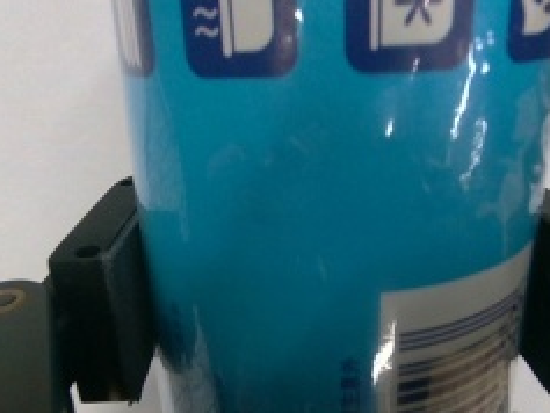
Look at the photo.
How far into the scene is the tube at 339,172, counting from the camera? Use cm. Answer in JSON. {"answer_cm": 6.0}
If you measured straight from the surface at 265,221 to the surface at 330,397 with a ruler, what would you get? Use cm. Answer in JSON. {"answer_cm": 2.7}
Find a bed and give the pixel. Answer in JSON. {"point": null}
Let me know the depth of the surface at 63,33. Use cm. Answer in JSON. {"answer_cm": 17.0}
